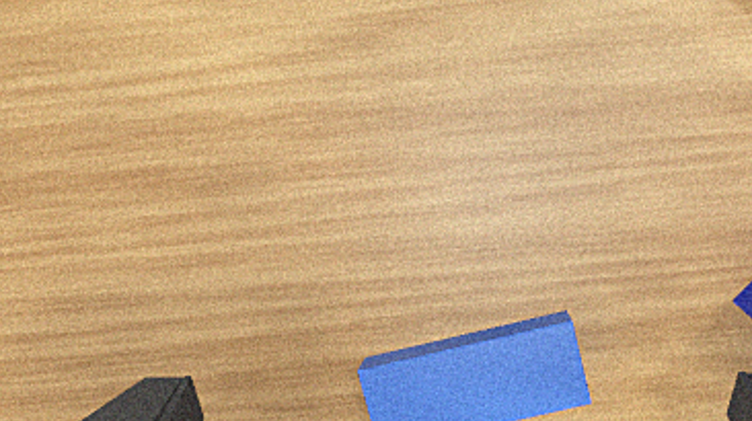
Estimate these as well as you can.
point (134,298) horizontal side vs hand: Left.
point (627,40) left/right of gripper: Right.
